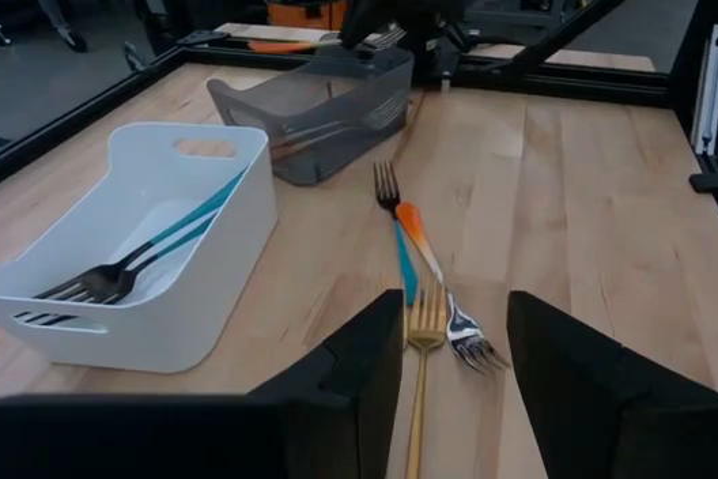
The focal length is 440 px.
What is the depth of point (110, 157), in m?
0.37
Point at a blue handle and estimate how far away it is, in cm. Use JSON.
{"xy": [408, 272], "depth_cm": 36.4}
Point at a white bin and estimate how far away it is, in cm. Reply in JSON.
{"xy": [151, 334], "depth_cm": 25.8}
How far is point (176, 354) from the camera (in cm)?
27.9
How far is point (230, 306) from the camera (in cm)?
32.7
